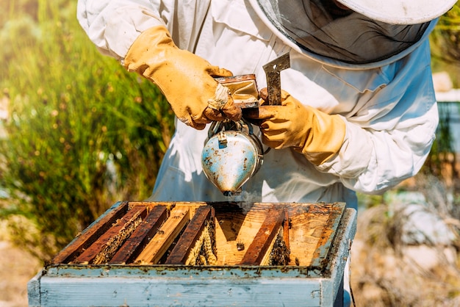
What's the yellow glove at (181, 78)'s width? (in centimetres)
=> 13.4 cm.
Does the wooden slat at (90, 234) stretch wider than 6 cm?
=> No.
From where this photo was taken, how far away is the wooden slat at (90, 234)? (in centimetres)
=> 213.2 cm.
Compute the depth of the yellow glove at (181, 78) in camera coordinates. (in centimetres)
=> 230.3 cm.
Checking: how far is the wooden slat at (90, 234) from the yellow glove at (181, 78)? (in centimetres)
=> 45.8 cm.
